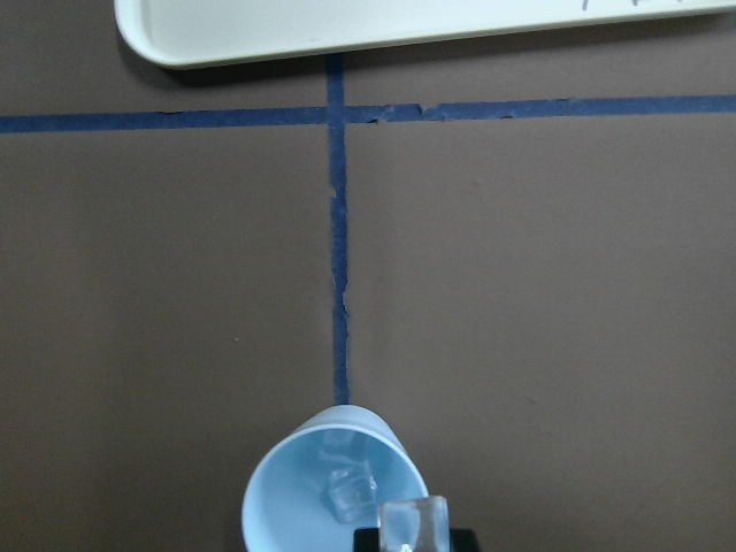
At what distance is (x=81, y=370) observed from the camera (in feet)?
1.00

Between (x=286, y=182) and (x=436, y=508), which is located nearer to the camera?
(x=436, y=508)

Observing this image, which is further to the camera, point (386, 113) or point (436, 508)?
point (386, 113)

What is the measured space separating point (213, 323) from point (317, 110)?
0.445 feet

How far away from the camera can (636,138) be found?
0.30m

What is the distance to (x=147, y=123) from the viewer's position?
0.31 meters

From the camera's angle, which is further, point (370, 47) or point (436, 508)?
point (370, 47)

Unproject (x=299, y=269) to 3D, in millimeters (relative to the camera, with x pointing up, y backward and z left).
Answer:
(3, -303, 40)

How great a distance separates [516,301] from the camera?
29.9 cm

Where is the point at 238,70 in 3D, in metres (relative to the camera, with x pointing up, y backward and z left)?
(0.117, -0.306, 0.075)

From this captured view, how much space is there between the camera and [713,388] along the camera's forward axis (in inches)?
11.64

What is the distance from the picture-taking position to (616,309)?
0.977 feet

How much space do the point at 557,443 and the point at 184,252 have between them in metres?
0.24

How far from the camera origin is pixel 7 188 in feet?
1.01

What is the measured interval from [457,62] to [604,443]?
230 millimetres

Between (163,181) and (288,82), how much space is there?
0.299 feet

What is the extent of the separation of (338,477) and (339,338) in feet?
0.25

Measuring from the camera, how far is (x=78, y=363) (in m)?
0.30

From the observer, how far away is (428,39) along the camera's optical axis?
0.30m

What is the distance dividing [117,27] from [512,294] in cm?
27.4

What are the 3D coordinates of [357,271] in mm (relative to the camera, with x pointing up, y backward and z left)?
(1, -302, 7)
